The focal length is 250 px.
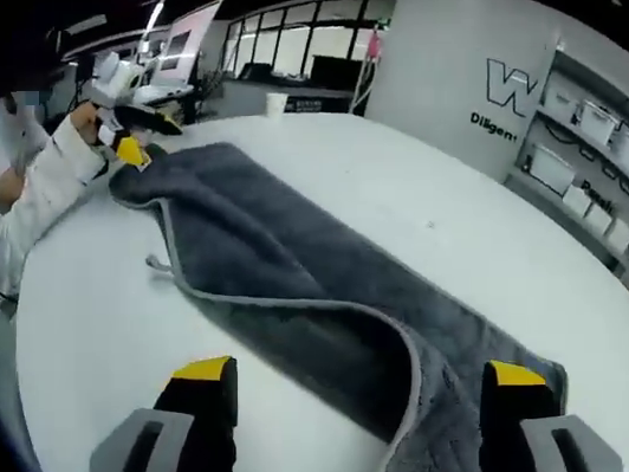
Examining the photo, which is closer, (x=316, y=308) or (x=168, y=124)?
(x=316, y=308)

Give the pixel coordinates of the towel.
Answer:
(303,263)

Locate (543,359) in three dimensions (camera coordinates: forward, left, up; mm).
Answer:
(171, -259, -142)

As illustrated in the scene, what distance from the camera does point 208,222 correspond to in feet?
0.836

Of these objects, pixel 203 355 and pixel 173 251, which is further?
pixel 173 251

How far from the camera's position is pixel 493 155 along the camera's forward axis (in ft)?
6.149

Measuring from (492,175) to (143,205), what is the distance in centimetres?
262.1

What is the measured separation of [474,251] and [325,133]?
53.6 centimetres

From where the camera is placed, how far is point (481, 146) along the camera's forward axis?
1.939m

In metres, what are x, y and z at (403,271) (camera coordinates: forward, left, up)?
(0.263, -0.098, -0.039)

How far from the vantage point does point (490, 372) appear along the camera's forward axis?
0.083m

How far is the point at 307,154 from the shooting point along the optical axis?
518 mm

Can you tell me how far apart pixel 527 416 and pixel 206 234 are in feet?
0.921

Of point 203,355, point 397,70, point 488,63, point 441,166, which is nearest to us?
point 203,355

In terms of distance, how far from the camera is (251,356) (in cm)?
16.8

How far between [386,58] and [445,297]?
114.69 inches

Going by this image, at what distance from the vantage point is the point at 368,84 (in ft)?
7.587

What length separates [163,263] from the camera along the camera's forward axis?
22.7 centimetres
